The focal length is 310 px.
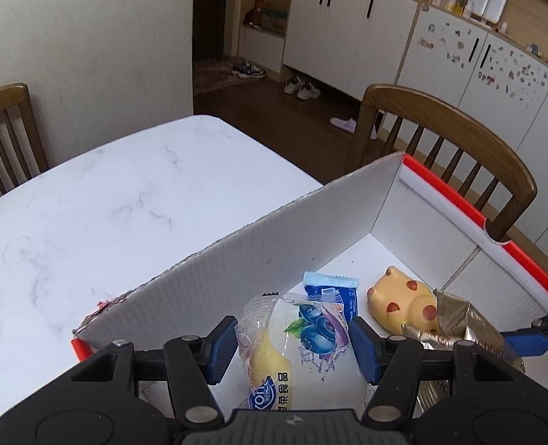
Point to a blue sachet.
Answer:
(334, 294)

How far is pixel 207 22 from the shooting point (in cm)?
242.2

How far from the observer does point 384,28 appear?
153.1cm

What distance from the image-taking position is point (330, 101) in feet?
7.549

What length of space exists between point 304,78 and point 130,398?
2.561m

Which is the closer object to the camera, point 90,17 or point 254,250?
point 254,250

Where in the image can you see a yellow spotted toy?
(405, 304)

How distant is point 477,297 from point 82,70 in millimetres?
1124

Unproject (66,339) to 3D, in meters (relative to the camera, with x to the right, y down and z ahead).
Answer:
(-0.186, 0.098, 0.217)

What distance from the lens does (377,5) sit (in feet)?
4.877

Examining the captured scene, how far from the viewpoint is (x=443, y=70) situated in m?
1.394

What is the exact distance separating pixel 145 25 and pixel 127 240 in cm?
91.0

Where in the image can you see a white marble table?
[88,204]

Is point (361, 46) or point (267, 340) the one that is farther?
point (361, 46)

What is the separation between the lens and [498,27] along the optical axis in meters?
1.181

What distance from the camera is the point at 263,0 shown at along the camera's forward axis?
7.019ft

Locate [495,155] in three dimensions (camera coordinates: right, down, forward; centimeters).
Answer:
(47.1, -15.5, 53.6)

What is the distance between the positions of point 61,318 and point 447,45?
188.1 centimetres

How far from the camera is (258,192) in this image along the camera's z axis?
363 mm

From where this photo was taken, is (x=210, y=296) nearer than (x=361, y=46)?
Yes
